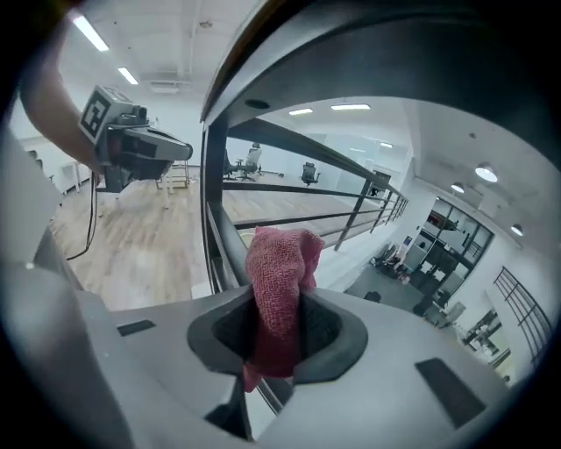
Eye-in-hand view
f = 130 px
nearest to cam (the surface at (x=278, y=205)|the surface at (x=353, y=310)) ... the surface at (x=353, y=310)
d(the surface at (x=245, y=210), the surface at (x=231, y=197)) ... 60 cm
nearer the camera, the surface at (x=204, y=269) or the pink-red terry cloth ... the pink-red terry cloth
